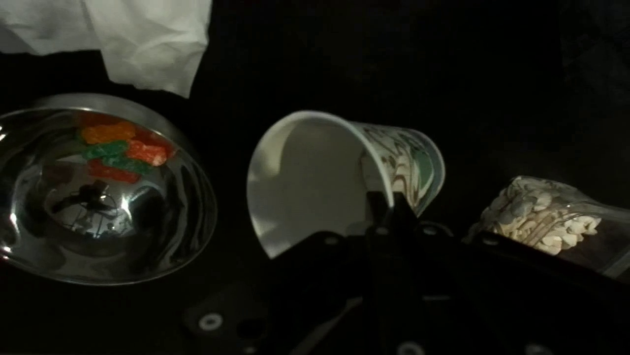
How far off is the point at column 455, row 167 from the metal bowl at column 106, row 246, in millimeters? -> roughly 265 millimeters
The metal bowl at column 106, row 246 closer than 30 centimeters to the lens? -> yes
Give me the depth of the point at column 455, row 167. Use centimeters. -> roughly 30.7 centimeters
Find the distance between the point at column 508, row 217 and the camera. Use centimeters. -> roughly 32.1 centimeters
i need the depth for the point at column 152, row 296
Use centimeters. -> roughly 33.1 centimeters
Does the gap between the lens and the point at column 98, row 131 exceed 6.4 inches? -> yes
